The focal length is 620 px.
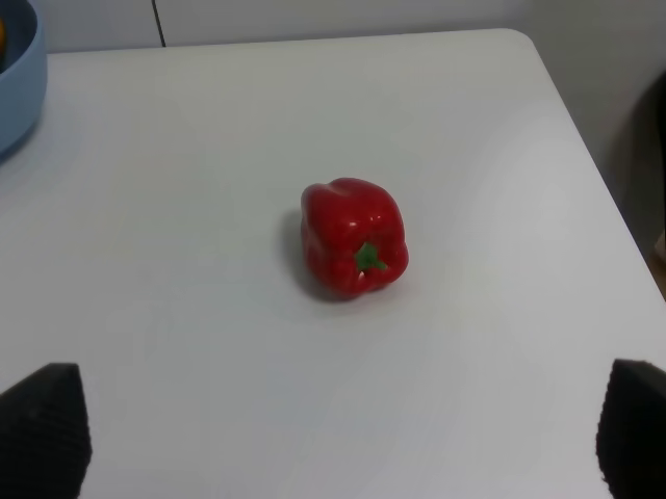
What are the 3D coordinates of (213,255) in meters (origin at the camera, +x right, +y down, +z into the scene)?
(-0.090, 0.001, 0.486)

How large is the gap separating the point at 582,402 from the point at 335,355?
6.37 inches

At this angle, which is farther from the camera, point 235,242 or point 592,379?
point 235,242

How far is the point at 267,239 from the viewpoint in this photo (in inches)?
19.51

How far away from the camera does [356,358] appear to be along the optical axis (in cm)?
42.8

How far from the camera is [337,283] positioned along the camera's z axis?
43.4 centimetres

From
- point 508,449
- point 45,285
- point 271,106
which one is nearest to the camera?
point 508,449

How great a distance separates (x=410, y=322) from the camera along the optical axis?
446 mm

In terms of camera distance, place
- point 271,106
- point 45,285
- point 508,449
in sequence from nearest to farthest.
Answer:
point 508,449, point 45,285, point 271,106

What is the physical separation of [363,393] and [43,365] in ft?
0.71

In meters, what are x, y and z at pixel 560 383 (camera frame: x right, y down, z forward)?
(0.151, 0.085, 0.415)

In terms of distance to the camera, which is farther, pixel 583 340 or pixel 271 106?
pixel 271 106

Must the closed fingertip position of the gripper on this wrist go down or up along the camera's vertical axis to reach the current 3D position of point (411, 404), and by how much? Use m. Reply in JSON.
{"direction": "down", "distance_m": 0.067}

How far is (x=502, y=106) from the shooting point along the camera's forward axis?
59.9 centimetres

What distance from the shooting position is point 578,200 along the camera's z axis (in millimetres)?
520

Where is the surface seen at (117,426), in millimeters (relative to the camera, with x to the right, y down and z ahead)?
(-134, 109, 398)

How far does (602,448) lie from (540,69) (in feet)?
1.91

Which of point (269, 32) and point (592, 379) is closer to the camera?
point (592, 379)

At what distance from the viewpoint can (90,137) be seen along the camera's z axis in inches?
22.58

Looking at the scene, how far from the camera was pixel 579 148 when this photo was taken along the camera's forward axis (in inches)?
22.08

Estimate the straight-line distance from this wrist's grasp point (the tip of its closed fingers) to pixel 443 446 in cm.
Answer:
29.0

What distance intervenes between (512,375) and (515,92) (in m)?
0.31

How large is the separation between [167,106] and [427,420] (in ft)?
1.27

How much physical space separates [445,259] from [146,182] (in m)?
0.26

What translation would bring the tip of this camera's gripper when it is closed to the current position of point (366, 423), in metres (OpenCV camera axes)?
(0.018, 0.077, 0.278)

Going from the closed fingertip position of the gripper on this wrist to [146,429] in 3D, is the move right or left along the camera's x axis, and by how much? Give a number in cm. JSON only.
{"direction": "left", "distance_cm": 12.0}

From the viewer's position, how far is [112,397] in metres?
0.41
